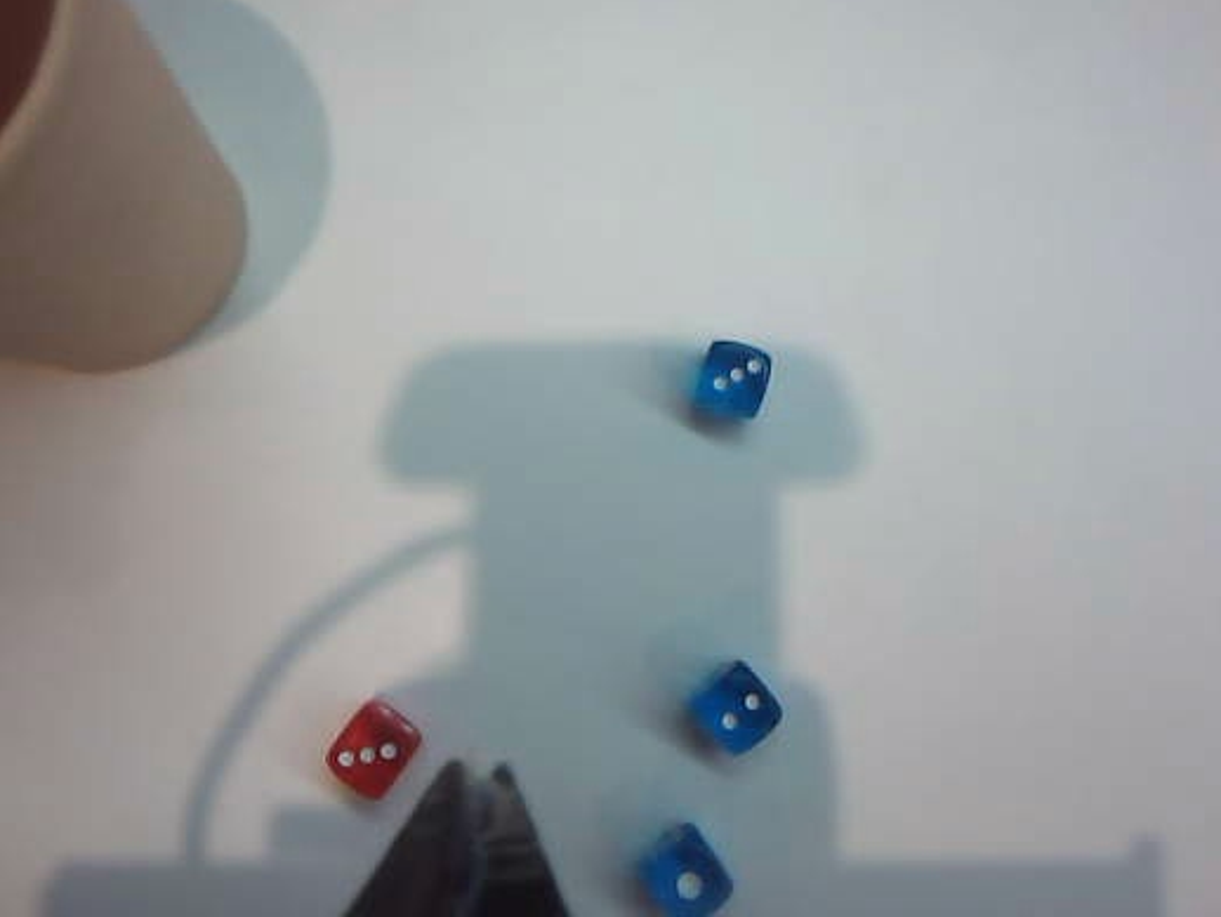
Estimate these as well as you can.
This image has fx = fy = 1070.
Edge to edge, the red dice spans 1.2 centimeters.
The camera sees the tan paper cup at a depth of 12.4 centimeters.
Seen from the camera, the red dice lies at a depth of 18.4 centimeters.
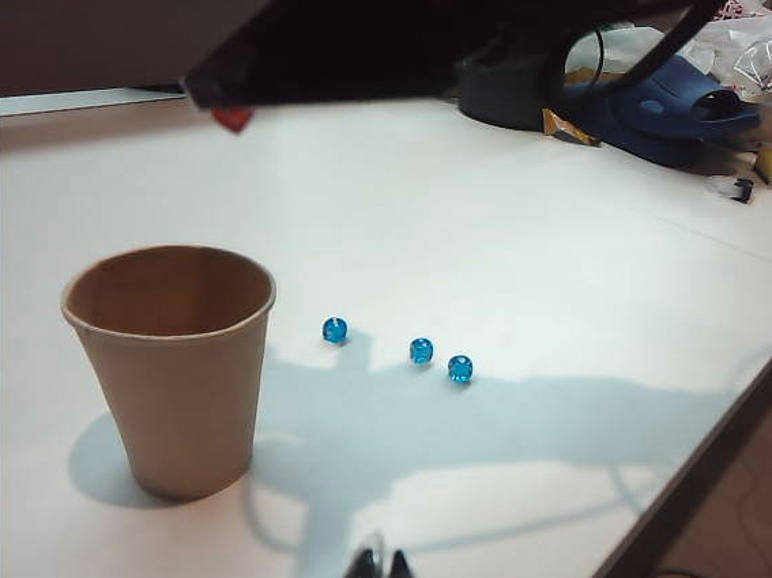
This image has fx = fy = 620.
The camera sees the tan paper cup at a depth of 28.3 centimeters.
